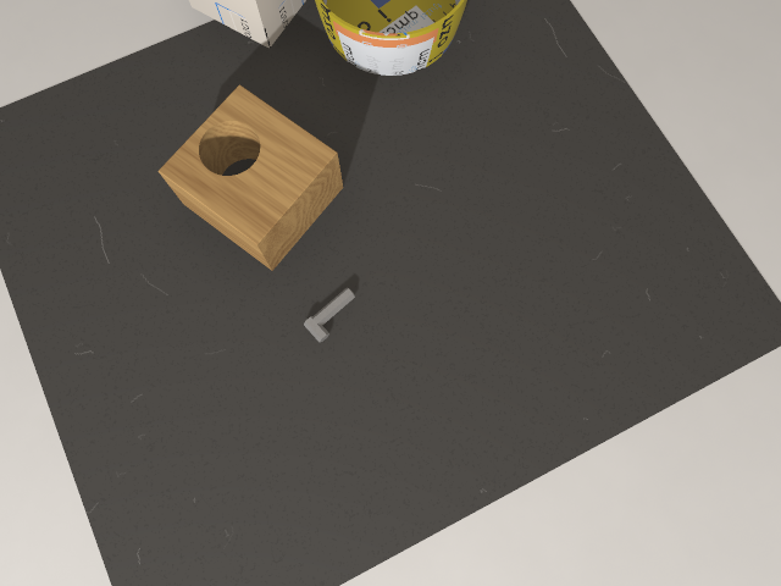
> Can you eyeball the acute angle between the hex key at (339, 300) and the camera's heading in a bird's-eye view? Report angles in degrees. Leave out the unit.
48
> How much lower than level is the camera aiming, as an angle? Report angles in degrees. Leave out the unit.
74
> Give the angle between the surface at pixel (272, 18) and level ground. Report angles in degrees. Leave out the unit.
90
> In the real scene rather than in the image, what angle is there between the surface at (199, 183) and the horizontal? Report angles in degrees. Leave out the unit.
0
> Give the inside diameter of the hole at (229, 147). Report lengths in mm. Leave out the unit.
39
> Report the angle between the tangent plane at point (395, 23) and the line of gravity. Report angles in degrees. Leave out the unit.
90
